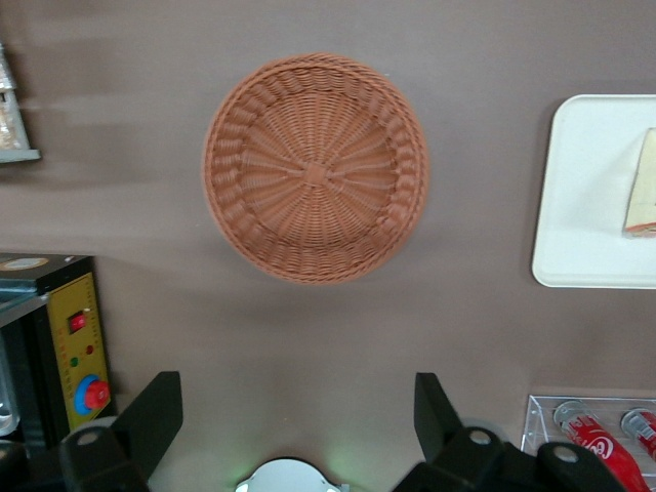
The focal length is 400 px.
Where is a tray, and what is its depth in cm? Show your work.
Position in the image: (584, 250)
Edges: (593, 95), (593, 287)
Size in the image = 287 − 95 = 192 px
Actual size ≈ 26.8 cm
Distance = focal length × actual size / size in the image = 400 × 26.8 / 192 = 55.8 cm
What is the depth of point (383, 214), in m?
0.556
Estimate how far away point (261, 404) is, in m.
0.673
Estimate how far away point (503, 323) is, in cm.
61.0
